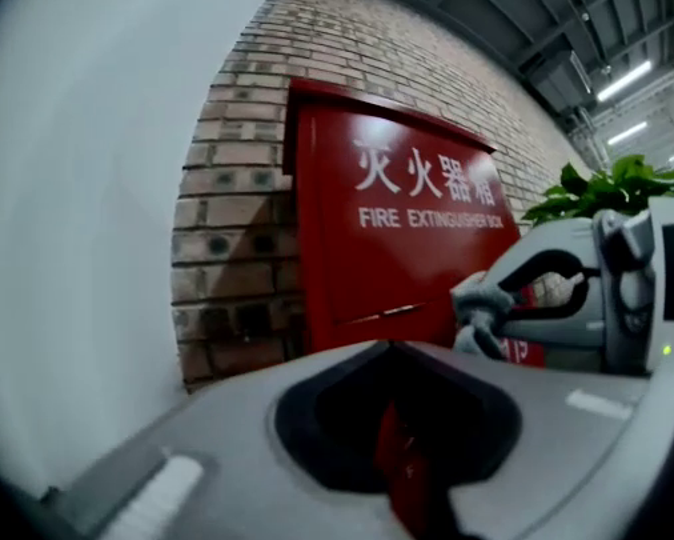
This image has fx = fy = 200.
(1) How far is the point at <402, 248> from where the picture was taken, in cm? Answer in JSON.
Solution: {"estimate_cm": 18.0}
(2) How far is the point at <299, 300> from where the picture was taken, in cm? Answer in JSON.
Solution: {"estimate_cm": 34.9}
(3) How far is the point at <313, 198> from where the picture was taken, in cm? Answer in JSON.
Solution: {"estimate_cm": 16.6}
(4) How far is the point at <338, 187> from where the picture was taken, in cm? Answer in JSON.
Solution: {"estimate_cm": 17.3}
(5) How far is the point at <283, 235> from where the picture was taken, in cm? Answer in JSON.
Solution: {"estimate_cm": 35.7}
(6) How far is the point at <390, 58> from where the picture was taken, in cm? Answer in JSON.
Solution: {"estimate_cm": 52.0}
